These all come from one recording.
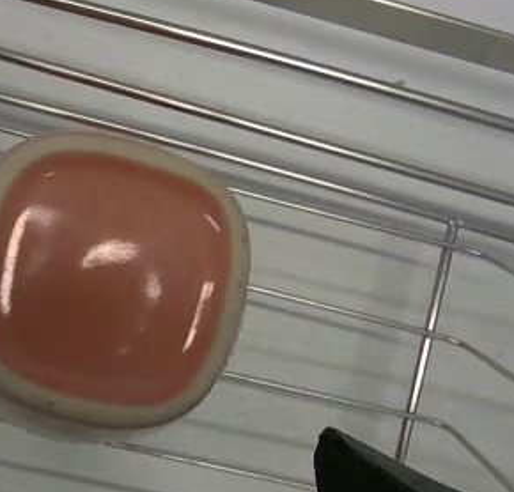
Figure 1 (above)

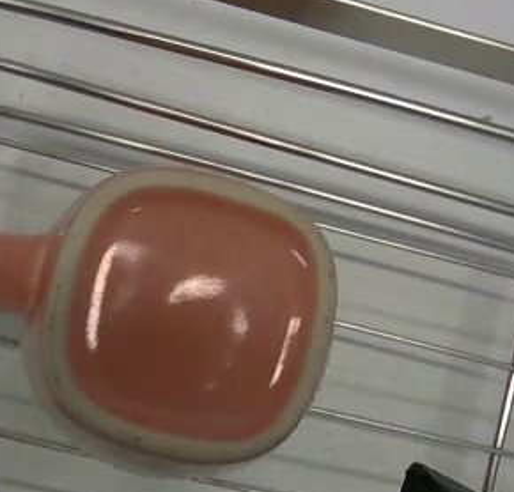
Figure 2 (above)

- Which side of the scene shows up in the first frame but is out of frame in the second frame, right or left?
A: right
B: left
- A
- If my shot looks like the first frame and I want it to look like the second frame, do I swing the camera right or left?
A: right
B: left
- B
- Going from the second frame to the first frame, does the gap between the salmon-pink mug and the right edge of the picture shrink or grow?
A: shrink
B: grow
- B
